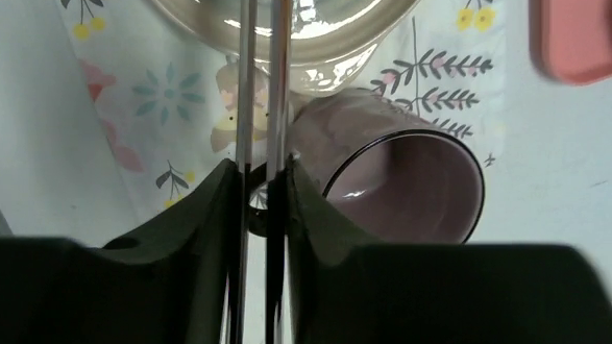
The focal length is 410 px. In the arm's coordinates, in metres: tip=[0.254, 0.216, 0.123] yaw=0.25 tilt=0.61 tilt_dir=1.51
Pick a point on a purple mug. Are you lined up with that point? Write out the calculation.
Purple mug: at (407, 180)
Where the gripper would land if it went straight down: (261, 169)
Offset right in the picture ≈ 0.109 m
Offset up in the picture ≈ -0.053 m
Picture right, in the arm's axes = (cos(yaw), sin(yaw)) = (cos(0.25), sin(0.25)) = (0.969, 0.247)
Picture up, in the arm's axes = (-sin(yaw), cos(yaw)) = (-0.247, 0.969)
Move = offset right × picture right + offset up × picture up = 0.109 × (0.969, 0.247) + (-0.053) × (-0.247, 0.969) = (0.119, -0.024) m
New position = tip + move = (0.254, 0.216) + (0.119, -0.024) = (0.373, 0.192) m
Distance to move = √(0.119² + (-0.024)²) = 0.121 m
Lined up (within 0.02 m)? 0.121 ≥ 0.02, so no
